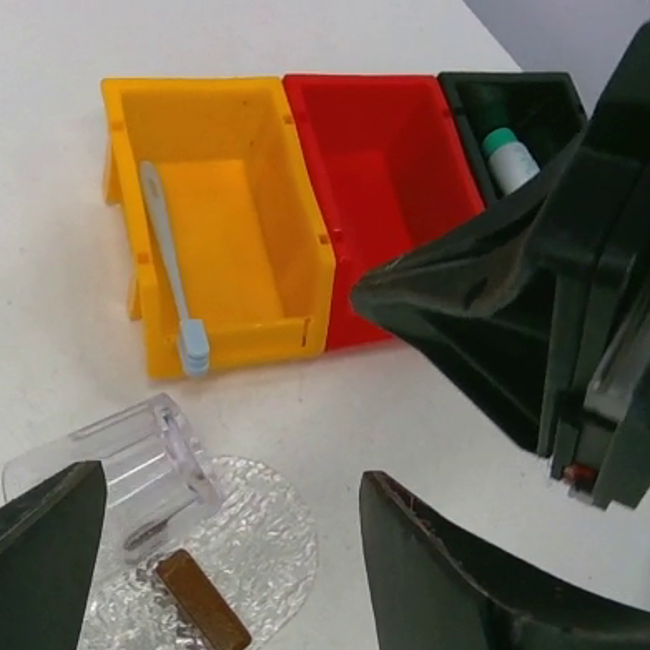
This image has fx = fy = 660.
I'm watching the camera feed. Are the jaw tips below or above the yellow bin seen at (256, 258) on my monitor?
Below.
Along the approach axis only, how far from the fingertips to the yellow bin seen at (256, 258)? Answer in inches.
12.0 inches.
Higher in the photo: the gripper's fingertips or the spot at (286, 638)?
The gripper's fingertips.
